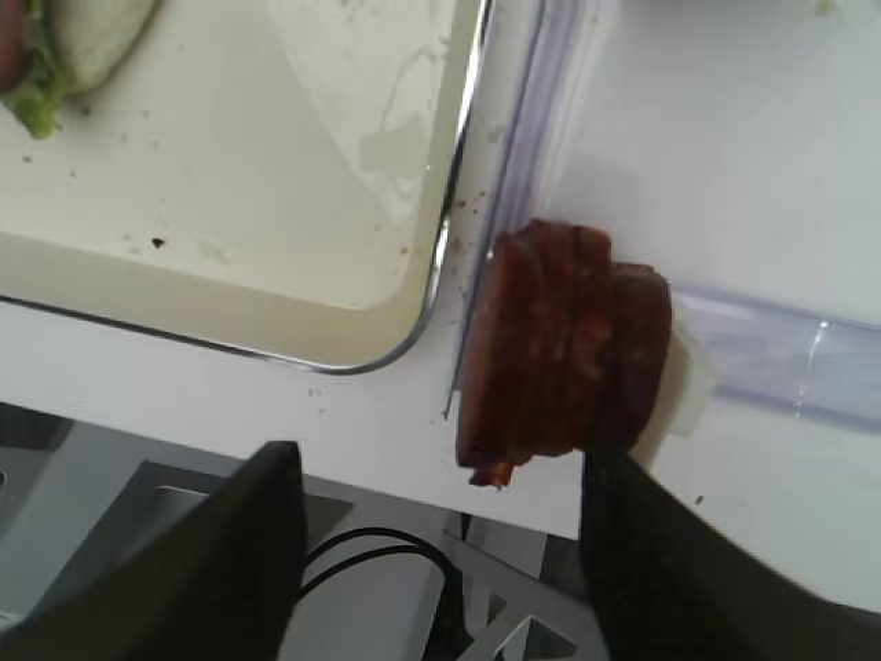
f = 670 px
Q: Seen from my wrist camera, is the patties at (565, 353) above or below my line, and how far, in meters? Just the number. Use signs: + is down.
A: -0.011
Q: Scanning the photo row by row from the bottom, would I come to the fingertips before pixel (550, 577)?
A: no
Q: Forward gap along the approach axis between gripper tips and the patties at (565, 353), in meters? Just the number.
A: 0.035
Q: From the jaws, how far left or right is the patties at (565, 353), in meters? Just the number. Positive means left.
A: -0.027
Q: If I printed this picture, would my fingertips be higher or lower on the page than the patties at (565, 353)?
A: lower
